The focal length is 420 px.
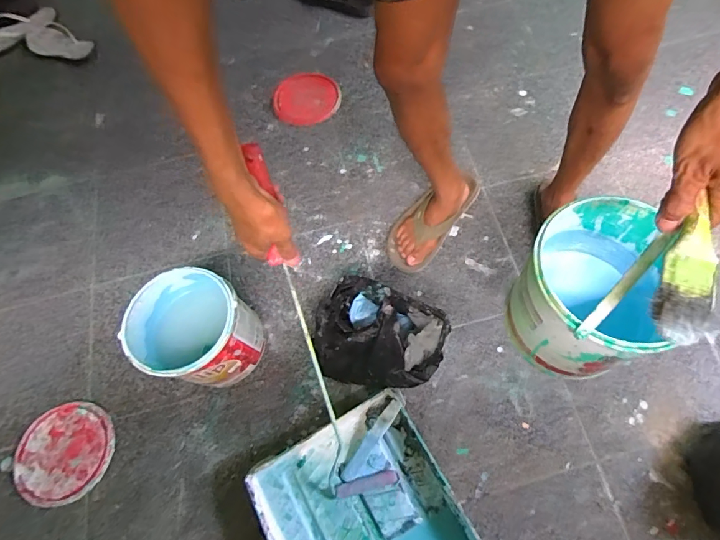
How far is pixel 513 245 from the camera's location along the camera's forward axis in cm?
91.6

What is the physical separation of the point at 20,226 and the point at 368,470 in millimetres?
1047

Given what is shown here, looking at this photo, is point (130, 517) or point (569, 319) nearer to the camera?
point (569, 319)

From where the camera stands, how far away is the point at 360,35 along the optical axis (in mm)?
1238

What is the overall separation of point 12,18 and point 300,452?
155.3 centimetres

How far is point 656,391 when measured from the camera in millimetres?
765

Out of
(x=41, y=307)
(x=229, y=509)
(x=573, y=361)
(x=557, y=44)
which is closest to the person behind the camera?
(x=573, y=361)

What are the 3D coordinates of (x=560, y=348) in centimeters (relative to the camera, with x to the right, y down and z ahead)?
(24.0, 9.3, 48.2)

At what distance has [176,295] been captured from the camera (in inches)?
33.08

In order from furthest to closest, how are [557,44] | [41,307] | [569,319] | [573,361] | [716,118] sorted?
[557,44] > [41,307] > [573,361] > [569,319] > [716,118]

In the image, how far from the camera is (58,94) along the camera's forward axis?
55.53 inches

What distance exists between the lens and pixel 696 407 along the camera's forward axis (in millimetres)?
746

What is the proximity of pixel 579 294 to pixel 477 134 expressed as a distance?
0.612m

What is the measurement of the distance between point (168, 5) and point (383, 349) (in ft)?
1.828

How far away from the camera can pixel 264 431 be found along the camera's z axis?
82.9 cm

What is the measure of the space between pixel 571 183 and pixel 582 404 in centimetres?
42.7

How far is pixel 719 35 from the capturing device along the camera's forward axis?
4.354 feet

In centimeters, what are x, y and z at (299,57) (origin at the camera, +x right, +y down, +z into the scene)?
(-17.1, -62.0, 123.9)

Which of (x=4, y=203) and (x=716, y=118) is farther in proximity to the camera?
(x=4, y=203)

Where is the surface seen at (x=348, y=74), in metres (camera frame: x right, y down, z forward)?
(-0.027, -0.550, 1.183)

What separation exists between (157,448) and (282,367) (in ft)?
0.907

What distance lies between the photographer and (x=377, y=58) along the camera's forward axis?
1.698 feet

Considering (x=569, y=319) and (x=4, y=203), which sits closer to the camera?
(x=569, y=319)
